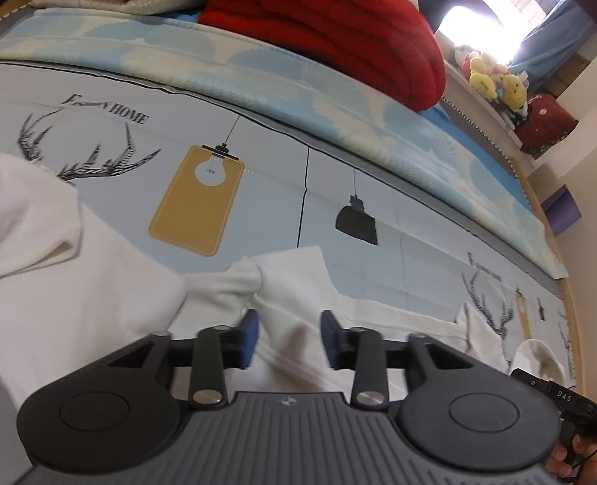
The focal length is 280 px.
Q1. Is the surface at (290, 83) further back in the scene than the surface at (479, 200)? Reply YES or NO.
A1. NO

Q2. Is the surface at (214, 117) further back in the scene than the surface at (361, 56)? Reply YES or NO.
A2. NO

Q3. Is the surface at (174, 355) further back in the scene than the surface at (414, 233)? Reply YES or NO.
A3. NO

Q4. Say the depth of the surface at (195, 324). Answer in m.
A4. 0.171

Q5. I'd like to know the distance between the surface at (361, 56) and the surface at (195, 324). Answer in m.
A5. 0.578

Q6. Say how far the surface at (290, 83) is from the surface at (479, 200). Answer in m.
A6. 0.466

